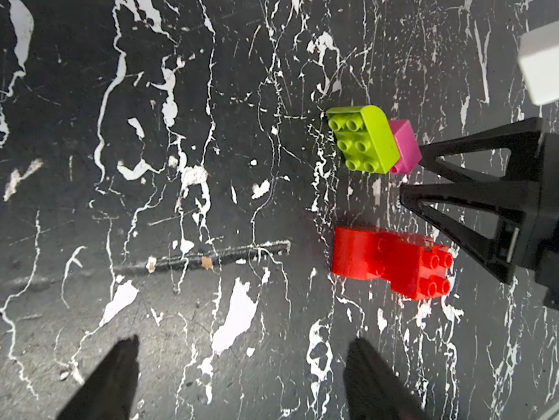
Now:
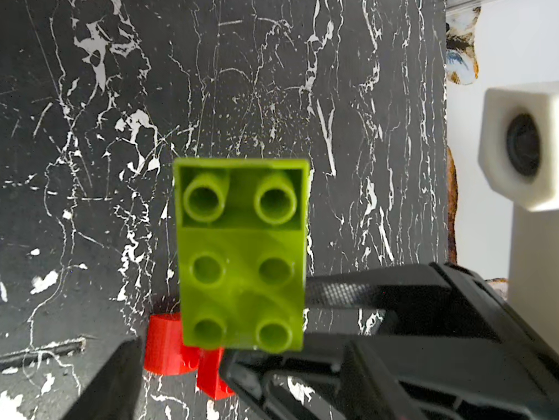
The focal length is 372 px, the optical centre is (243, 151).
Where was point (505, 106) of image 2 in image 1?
moved
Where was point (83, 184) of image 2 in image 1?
[284, 103]
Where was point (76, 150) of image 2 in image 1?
[279, 71]
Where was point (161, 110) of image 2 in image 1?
[342, 32]
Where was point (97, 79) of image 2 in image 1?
[293, 2]
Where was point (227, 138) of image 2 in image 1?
[395, 62]
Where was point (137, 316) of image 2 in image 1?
[325, 227]
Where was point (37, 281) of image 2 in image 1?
[255, 188]
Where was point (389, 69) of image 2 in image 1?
out of view
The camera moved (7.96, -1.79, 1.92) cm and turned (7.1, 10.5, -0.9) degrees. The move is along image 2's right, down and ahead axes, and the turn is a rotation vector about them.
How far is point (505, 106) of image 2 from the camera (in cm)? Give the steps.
Match in image 1: it moved, so can't triangulate
Depth by eye ~ 10.5 cm
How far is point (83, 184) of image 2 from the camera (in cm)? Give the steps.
Match in image 1: (284, 103)
Lens distortion: small
Without the rotation = (284, 103) rotated by (-7.1, -10.5, 0.9) degrees = (216, 150)
Parallax in x = 216 - 83 = 133 px
Pixels from centre = 216 - 243 = -27 px
Depth = (focal length * move right - pixels from centre * move ahead) / parallax = (372 * 7.96 - (-27) * 1.92) / 133 = (2961.12 - (-51.84)) / 133 = 3012.96 / 133 = 22.7 cm
